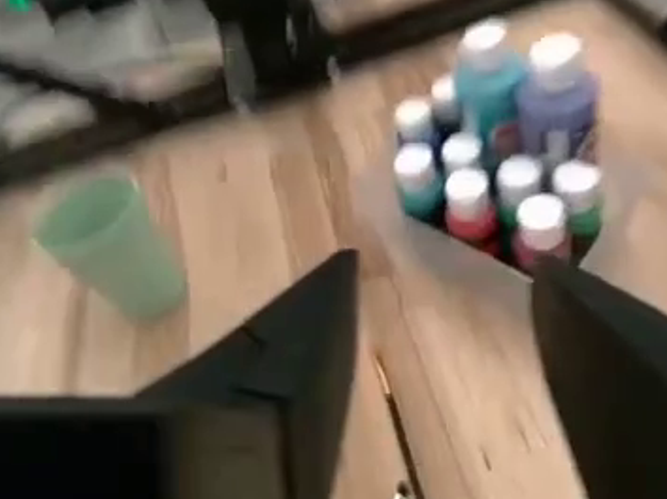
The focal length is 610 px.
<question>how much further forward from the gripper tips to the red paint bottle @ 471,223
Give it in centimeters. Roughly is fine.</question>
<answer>approx. 26 cm</answer>
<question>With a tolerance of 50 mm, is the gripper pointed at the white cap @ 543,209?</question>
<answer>no</answer>
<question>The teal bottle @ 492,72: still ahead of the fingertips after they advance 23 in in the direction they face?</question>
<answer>no</answer>
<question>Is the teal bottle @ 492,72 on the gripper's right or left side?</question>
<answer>right</answer>
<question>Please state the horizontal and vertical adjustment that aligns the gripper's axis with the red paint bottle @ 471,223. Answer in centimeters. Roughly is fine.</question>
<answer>4 cm to the right, 11 cm down</answer>
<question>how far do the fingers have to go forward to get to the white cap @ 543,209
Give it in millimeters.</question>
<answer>approx. 235 mm</answer>
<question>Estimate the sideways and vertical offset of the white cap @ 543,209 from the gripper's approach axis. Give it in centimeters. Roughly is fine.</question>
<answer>8 cm to the right, 9 cm down</answer>
